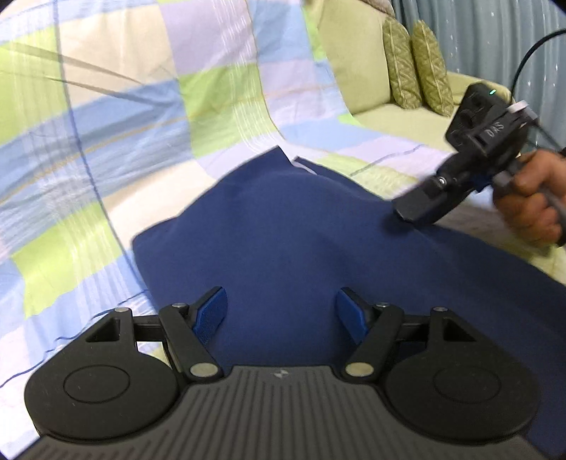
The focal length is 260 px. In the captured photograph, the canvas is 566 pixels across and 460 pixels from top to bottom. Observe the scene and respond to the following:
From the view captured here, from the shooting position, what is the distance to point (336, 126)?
0.52 m

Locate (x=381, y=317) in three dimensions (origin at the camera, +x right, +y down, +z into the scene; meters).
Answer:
(0.036, 0.031, 0.088)

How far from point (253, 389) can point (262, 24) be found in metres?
0.55

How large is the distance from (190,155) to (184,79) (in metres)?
0.13

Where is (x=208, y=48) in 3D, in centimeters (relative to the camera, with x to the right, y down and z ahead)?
(-12.2, -29.9, 34.4)

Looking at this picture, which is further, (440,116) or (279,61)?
(440,116)

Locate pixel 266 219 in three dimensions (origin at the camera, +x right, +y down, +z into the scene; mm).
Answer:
(-13, -8, 198)

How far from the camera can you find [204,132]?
406 millimetres

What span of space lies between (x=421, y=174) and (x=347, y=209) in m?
0.21

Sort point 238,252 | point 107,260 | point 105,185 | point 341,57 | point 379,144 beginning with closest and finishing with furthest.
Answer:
point 238,252 → point 107,260 → point 105,185 → point 379,144 → point 341,57

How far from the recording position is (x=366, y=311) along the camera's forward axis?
3.92 inches

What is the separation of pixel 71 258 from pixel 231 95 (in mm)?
367

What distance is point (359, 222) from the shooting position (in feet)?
0.58

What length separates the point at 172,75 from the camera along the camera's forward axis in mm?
324

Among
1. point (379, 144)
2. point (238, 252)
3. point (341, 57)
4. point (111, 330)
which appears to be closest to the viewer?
point (111, 330)

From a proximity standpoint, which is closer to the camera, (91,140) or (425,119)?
(91,140)

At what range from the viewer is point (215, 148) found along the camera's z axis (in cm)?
42.9

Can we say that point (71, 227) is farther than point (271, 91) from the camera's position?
No

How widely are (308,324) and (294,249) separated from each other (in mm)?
54

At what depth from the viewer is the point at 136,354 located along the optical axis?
6.0cm

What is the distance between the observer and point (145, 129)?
12.99 inches

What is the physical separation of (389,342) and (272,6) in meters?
0.58

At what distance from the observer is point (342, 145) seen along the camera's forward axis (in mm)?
430
